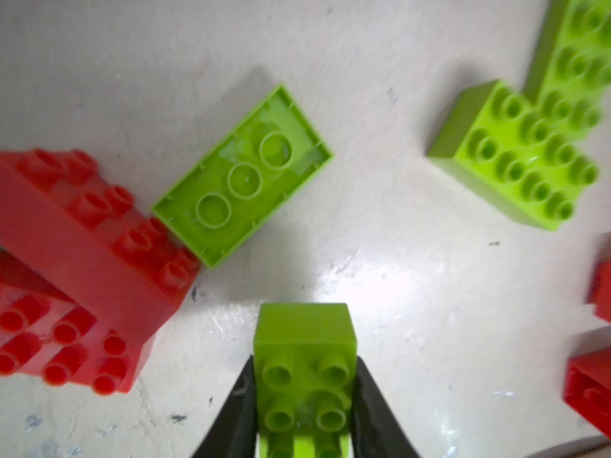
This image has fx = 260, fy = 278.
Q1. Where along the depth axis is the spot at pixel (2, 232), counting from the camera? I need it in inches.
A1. Roughly 3 in.

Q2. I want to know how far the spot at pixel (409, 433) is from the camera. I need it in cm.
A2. Maybe 16 cm.

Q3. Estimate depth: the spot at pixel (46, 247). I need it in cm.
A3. 7 cm, roughly.

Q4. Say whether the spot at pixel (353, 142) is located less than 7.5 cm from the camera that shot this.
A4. no

